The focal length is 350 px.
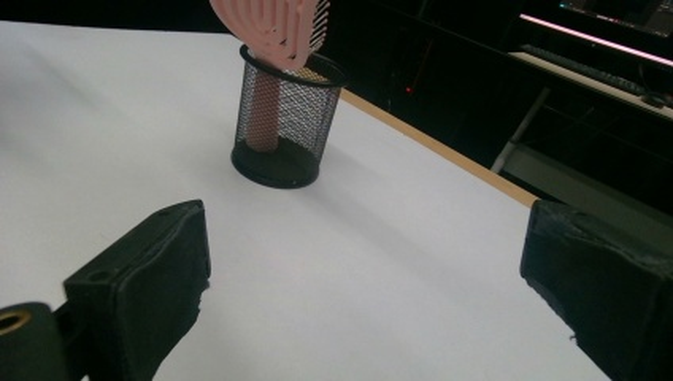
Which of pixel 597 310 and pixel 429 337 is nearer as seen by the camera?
pixel 597 310

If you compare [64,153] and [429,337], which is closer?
[429,337]

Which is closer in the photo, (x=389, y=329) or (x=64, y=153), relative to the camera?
(x=389, y=329)

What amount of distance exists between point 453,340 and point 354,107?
1.212 feet

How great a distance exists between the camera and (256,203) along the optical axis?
274mm

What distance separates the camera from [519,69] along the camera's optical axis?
1.013 metres

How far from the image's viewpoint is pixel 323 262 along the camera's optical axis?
24.3 cm

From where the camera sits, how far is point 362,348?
0.197m

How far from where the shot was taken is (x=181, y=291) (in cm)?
7.3

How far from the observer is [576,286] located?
70 millimetres

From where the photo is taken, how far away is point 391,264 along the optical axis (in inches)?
10.25

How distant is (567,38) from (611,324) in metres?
1.649

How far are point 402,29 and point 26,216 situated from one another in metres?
1.653

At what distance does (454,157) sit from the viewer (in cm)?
51.9

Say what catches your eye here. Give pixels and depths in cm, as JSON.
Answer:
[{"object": "cup", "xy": [283, 123], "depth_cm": 26.7}]

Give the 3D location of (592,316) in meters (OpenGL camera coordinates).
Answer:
(0.051, -0.025, -0.068)

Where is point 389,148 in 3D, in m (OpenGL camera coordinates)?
(0.067, 0.052, -0.429)

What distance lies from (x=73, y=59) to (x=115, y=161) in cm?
21.1
